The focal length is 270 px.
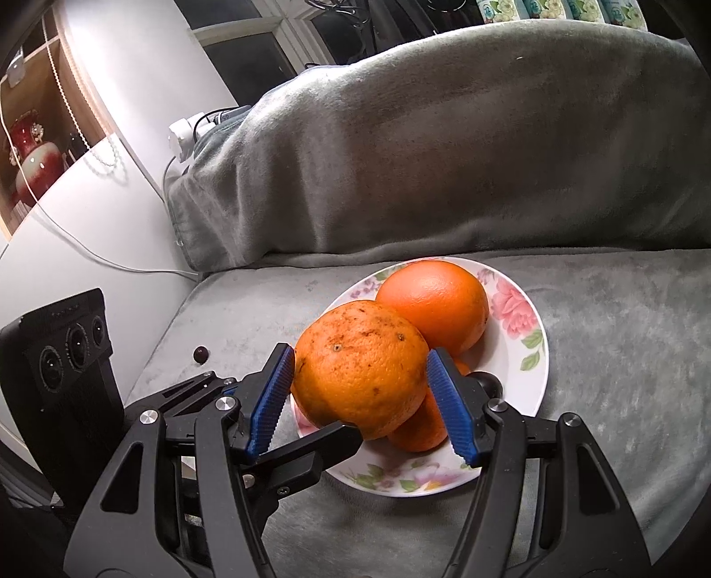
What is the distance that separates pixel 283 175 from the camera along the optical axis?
0.273 meters

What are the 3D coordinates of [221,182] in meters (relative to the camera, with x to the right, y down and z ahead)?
(-0.170, -0.122, 0.298)

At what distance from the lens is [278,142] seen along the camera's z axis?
0.242 metres

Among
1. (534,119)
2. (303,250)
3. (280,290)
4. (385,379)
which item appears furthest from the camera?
(303,250)

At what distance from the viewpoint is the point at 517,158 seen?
0.166 meters

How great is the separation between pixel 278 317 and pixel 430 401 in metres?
0.221

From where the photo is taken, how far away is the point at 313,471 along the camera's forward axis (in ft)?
0.267

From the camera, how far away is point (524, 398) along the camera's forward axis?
120 mm

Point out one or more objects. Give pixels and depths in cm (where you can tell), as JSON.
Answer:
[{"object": "dark berry", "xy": [201, 355], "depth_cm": 31.7}, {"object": "dark fruit", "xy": [489, 383]}, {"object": "bulky grey blanket", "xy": [445, 156], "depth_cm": 19.1}, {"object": "floral plate", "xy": [531, 369], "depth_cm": 12.9}]

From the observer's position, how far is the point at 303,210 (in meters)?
0.313

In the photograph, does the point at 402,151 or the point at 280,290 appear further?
the point at 280,290

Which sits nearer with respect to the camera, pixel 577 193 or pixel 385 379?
pixel 385 379

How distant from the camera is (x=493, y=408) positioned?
72 millimetres

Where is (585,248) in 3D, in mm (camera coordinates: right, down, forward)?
(207, -29, 182)

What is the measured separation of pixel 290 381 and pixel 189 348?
0.344 metres

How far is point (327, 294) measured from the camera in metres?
0.300

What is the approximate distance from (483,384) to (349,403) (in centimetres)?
7.7

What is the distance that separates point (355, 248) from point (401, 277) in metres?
0.157
